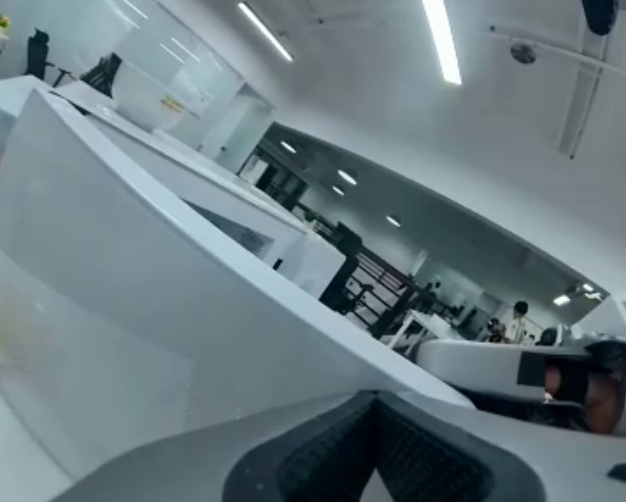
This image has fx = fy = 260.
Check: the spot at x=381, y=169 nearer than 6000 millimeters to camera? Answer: yep
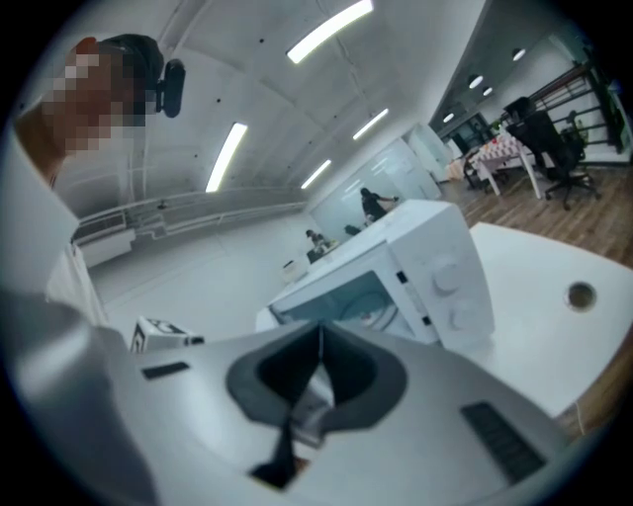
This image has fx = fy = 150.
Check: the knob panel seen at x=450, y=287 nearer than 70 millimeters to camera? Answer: nope
